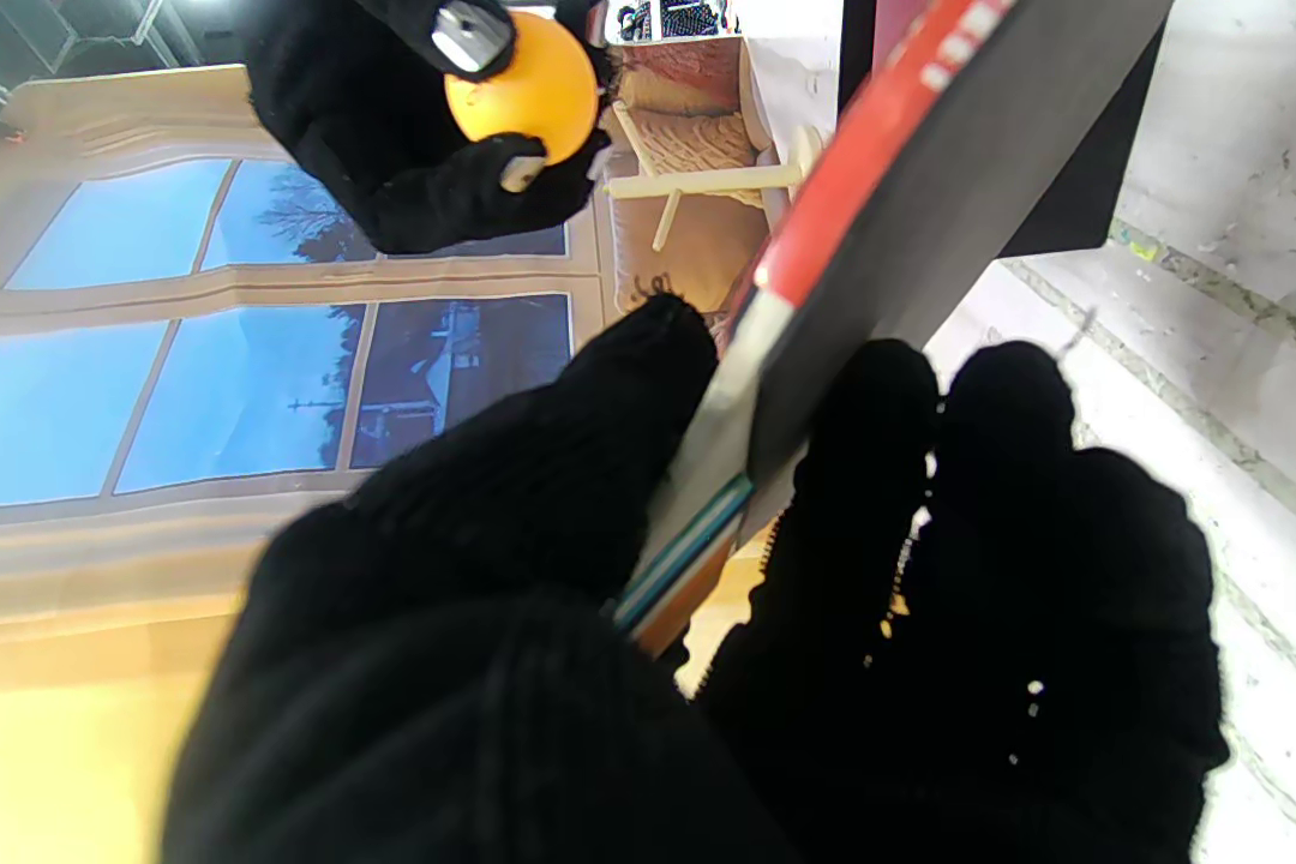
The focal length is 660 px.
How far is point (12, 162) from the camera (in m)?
0.848
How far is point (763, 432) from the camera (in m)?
0.096
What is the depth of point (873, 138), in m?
0.075
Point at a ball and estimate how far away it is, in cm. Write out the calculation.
Position in the image: (535, 100)
Opposite edges: (489, 136), (581, 44)
Span in pixels = √((581 − 489)² + (136 − 44)²) = 130 px
Real span ≈ 3.4 cm
Distance from the camera = focal length × real span ÷ span in pixels = 660 × 3.4 ÷ 130 = 17.3 cm
